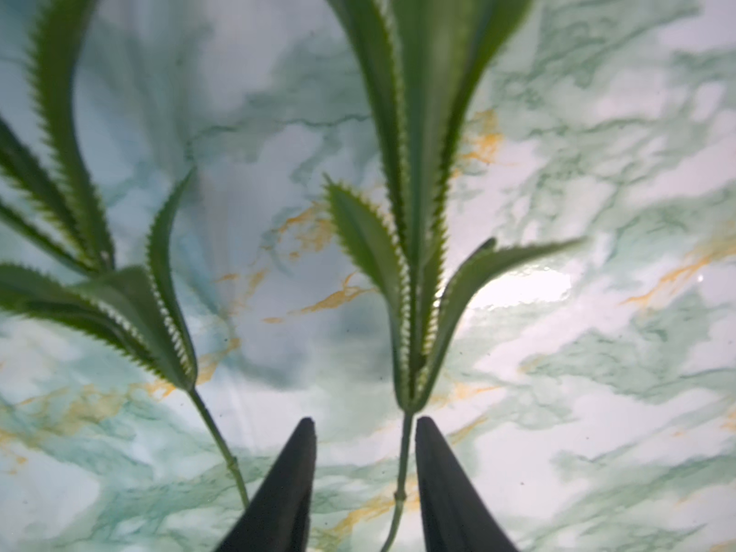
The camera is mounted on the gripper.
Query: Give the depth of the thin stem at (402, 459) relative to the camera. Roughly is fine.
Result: 13 cm.
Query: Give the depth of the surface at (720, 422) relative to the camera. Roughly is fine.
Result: 13 cm.
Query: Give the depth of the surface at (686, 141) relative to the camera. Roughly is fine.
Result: 8 cm.
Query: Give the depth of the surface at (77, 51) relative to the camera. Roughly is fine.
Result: 6 cm.
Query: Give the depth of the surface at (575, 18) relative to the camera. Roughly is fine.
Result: 7 cm.
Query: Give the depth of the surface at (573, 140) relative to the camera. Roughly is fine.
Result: 8 cm.
